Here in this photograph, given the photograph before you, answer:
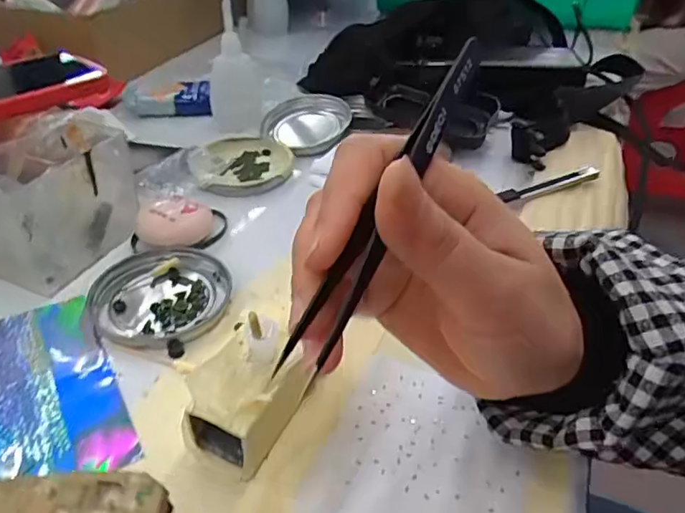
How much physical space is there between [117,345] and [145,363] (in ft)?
0.070

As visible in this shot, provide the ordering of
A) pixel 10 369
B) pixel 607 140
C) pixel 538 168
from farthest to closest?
pixel 607 140 > pixel 538 168 > pixel 10 369

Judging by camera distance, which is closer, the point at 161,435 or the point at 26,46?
the point at 161,435

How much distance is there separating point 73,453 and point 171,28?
54.4 centimetres

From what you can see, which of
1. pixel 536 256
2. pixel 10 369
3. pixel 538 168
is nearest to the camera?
pixel 536 256

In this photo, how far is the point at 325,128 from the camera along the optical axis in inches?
19.56

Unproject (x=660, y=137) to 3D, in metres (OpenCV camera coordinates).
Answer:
(1.120, -0.420, 2.037)

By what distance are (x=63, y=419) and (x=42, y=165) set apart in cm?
20.7

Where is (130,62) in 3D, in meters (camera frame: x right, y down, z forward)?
(-0.268, -0.246, 0.697)

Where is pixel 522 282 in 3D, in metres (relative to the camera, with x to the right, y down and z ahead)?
(0.055, 0.008, 0.175)

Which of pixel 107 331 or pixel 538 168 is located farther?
pixel 538 168

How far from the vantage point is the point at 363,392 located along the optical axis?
276mm

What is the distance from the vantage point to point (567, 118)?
0.495 metres

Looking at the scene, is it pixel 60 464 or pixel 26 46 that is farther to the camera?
pixel 26 46

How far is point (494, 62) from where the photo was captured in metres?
0.536

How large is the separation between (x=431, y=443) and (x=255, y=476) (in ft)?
0.261

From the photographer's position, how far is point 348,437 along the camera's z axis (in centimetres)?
25.4

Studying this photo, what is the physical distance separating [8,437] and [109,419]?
0.044m

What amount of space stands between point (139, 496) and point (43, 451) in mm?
133

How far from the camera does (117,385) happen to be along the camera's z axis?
275 mm

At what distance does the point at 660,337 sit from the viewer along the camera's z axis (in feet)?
0.657

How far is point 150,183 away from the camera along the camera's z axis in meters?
0.405

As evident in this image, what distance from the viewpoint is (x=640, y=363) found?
0.204 meters
